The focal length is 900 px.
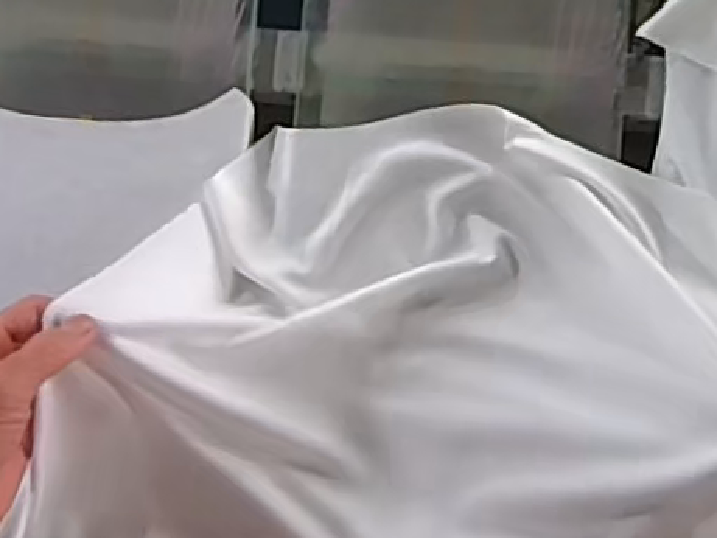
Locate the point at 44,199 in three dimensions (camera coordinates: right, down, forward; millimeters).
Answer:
(-194, -43, 549)

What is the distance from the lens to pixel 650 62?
1.835 ft

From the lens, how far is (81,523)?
508mm

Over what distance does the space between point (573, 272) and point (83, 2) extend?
345mm

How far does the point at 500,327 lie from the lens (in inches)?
21.14

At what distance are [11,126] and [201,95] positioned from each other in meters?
0.120

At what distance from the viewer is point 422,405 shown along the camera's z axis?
0.532 m

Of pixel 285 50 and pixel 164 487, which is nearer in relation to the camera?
pixel 164 487

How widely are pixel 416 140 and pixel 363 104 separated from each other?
0.039 metres

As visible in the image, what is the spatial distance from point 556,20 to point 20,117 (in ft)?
1.097

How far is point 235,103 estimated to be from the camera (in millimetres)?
552

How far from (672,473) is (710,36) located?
0.260 m

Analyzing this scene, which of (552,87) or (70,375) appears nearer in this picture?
(70,375)

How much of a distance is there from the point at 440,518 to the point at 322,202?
0.197m

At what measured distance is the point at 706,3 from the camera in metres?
0.550

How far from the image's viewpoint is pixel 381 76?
548mm

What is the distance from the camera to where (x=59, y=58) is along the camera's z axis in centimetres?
55.8

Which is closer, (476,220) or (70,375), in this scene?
(70,375)

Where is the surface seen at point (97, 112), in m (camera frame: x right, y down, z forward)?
(-0.163, -0.097, 0.554)

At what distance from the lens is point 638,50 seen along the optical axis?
1.842 ft

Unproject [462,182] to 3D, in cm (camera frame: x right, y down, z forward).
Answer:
(6.2, -5.2, 54.4)
